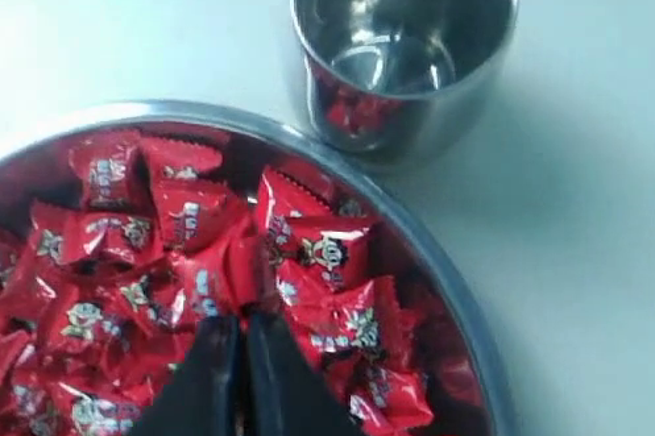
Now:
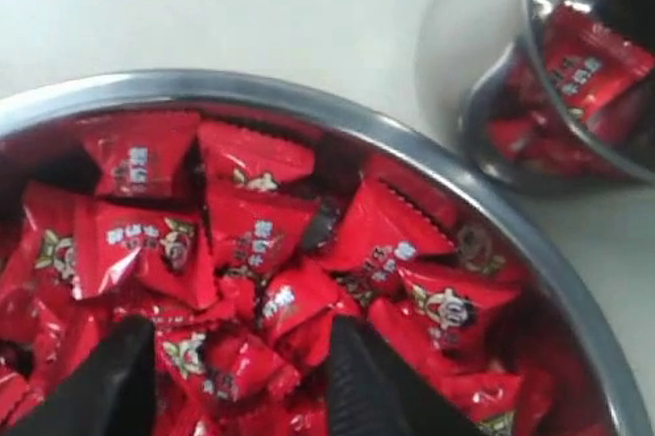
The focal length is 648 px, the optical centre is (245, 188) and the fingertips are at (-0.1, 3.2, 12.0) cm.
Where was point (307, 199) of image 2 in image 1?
[217, 183]
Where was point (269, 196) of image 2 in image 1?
[191, 183]
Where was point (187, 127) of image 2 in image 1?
[132, 140]
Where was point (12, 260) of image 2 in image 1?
[22, 256]
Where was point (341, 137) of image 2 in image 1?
[233, 134]
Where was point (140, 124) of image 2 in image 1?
[101, 142]
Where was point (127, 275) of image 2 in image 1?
[97, 248]
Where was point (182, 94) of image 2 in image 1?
[126, 117]
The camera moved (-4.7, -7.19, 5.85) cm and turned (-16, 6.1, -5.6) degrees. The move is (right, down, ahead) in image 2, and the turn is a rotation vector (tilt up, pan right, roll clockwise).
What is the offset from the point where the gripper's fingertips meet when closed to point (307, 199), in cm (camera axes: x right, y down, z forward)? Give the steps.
Match in image 1: (217, 183)
Lens distortion: small
Without the rotation = (217, 183) rotated by (16, -6.1, 5.6) degrees = (154, -11)
Shift in y = -11 - 199 = -210 px
Pixels from centre = -11 - 188 = -199 px
Depth = (focal length * move down - pixels from centre * move ahead) / shift = (648 * (-7.19) - (-199) * 5.85) / (-210) = (-4659.12 - (-1164.15)) / (-210) = -3494.97 / (-210) = 16.6 cm
Right of the camera = (x - centre x) * depth / focal length = (307 - 245) * 16.6 / 648 = 1.6 cm
Down from the camera = (y - centre y) * depth / focal length = (199 - 188) * 16.6 / 648 = 0.3 cm
From the fingertips = (right, down, depth) - fingertips = (1.6, 0.3, 16.6) - (-0.1, 3.2, 12.0) = (1.7, -2.9, 4.6) cm
Would closing now pinch that exact spot? no
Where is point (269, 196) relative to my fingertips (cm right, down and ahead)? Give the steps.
Match in image 1: (191, 183)
Lens distortion: small
Without the rotation = (191, 183) rotated by (16, -6.1, 5.6) degrees = (126, -14)
Shift in y = -14 - 196 = -210 px
Pixels from centre = -14 - 188 = -202 px
Depth = (focal length * move down - pixels from centre * move ahead) / shift = (648 * (-7.19) - (-202) * 5.85) / (-210) = (-4659.12 - (-1181.7)) / (-210) = -3477.42 / (-210) = 16.6 cm
Right of the camera = (x - centre x) * depth / focal length = (269 - 245) * 16.6 / 648 = 0.6 cm
Down from the camera = (y - centre y) * depth / focal length = (196 - 188) * 16.6 / 648 = 0.2 cm
From the fingertips = (right, down, depth) - fingertips = (0.6, 0.2, 16.6) - (-0.1, 3.2, 12.0) = (0.7, -3.0, 4.6) cm
Would closing now pinch that exact spot? no
